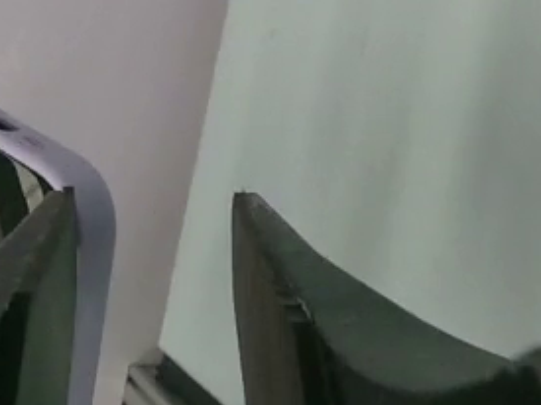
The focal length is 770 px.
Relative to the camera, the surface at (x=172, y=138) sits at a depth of 0.830 metres.
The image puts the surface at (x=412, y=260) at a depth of 0.502 metres.
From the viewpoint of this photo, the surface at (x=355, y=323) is 0.087 metres away.
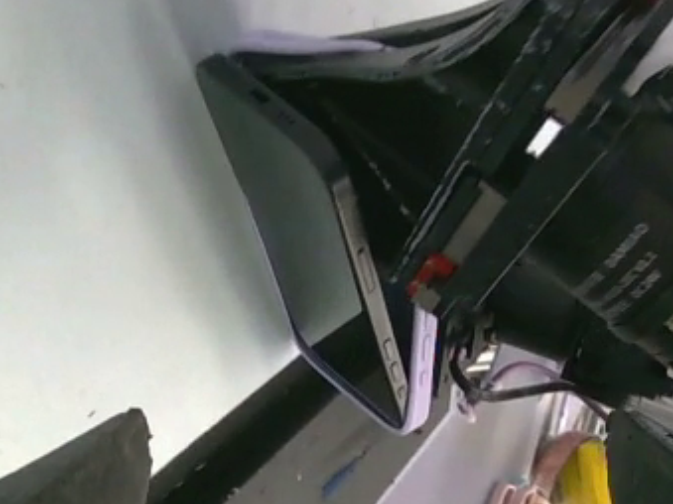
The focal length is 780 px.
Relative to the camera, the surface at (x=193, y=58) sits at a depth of 0.240 metres.
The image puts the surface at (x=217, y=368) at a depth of 0.296 metres.
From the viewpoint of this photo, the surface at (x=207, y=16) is 0.240 metres away.
